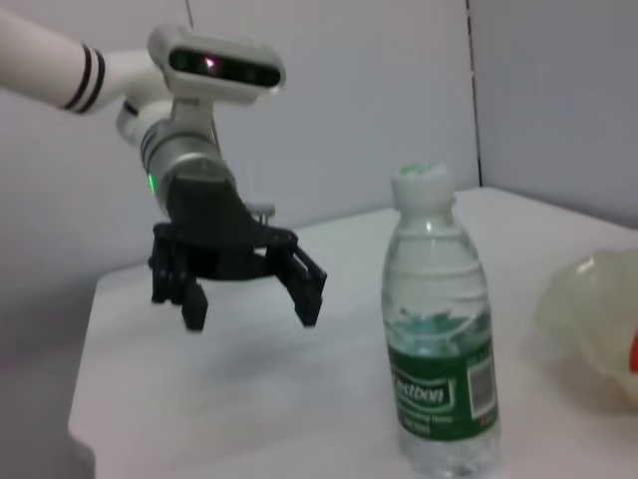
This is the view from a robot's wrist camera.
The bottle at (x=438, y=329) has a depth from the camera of 31.2 centimeters.
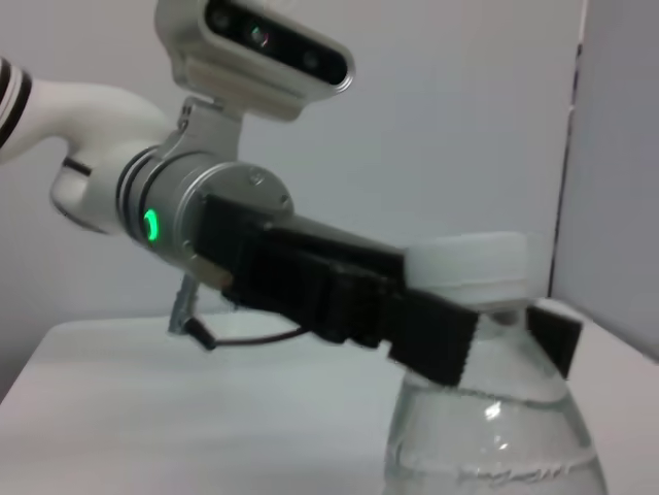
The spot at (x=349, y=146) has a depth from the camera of 70.0 centimeters.
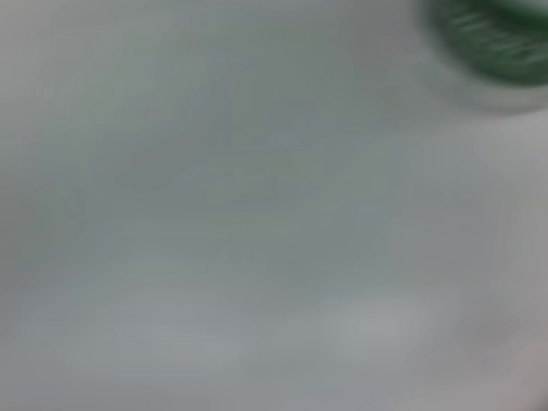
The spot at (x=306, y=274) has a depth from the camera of 27.9 centimeters.
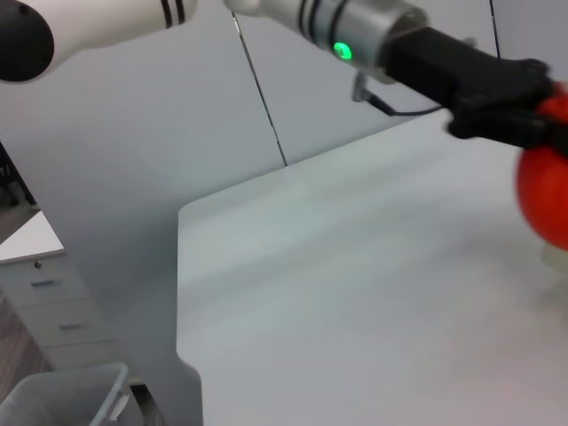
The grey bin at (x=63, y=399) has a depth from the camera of 167.2 centimeters.
